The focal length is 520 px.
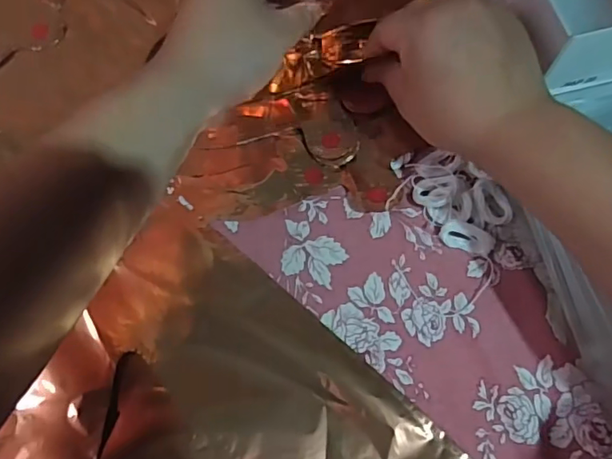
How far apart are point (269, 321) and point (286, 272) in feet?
0.126

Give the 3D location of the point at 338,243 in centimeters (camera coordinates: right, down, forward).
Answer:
(2.5, 1.1, 39.3)

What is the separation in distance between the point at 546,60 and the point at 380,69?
0.124 metres

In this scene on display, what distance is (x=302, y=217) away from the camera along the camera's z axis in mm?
400

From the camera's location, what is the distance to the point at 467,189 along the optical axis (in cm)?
39.0

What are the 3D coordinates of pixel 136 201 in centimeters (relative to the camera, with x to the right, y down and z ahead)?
(-9.7, -1.6, 29.5)

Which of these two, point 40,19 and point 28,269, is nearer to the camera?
point 28,269

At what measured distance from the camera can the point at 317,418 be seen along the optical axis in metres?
0.352

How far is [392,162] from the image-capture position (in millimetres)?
408

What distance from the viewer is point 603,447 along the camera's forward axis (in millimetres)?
340

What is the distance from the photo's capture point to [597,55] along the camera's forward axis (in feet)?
1.296

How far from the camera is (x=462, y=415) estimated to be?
355 mm

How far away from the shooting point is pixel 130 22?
1.515 ft

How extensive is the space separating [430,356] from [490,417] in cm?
5.5

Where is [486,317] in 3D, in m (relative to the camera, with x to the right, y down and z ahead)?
(0.128, 0.063, 0.370)

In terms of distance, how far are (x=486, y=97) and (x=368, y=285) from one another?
154mm

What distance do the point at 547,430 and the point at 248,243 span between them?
0.810 feet

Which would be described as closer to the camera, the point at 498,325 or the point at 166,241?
the point at 498,325

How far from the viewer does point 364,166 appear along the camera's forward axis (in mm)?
409

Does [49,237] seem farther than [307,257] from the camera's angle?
No

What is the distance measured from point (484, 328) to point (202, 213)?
0.739ft

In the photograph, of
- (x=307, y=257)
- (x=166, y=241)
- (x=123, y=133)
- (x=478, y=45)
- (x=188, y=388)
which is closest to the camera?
(x=123, y=133)

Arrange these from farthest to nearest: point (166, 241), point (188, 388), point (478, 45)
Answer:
1. point (166, 241)
2. point (188, 388)
3. point (478, 45)
